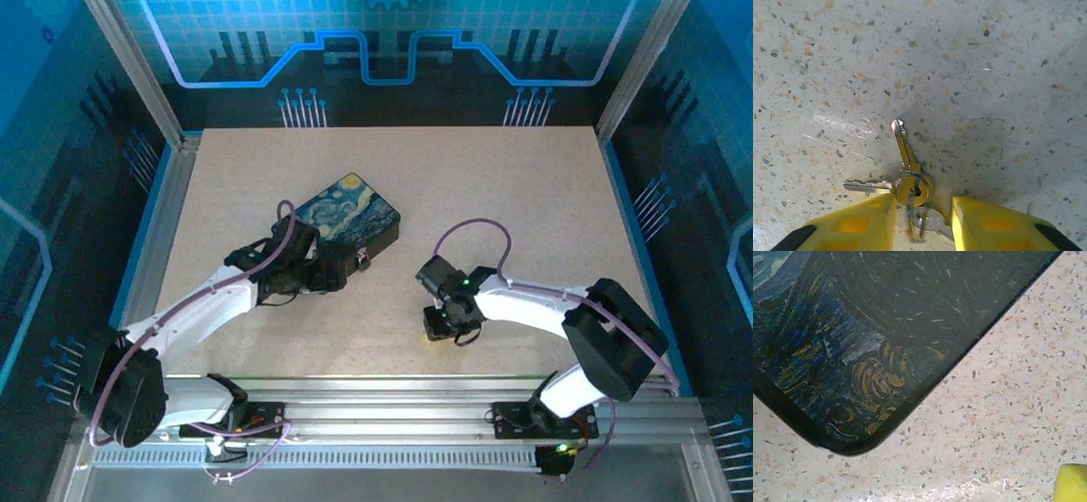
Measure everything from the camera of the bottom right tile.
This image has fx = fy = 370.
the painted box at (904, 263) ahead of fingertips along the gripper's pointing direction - 3.2 cm
